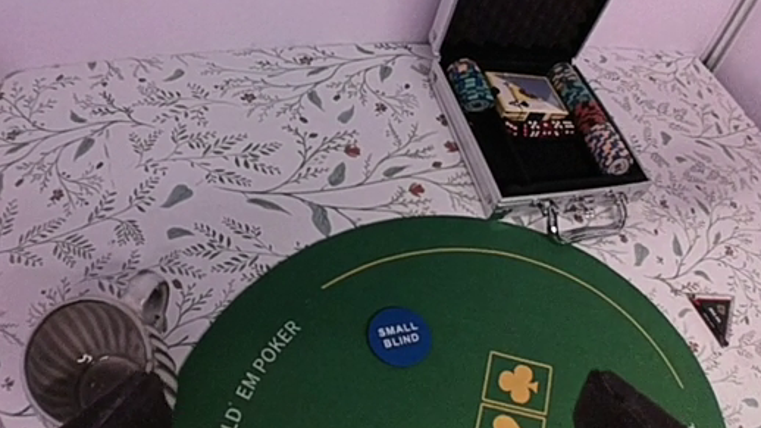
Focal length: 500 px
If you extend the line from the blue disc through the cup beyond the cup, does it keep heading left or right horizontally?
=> left
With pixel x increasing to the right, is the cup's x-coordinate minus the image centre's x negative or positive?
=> negative
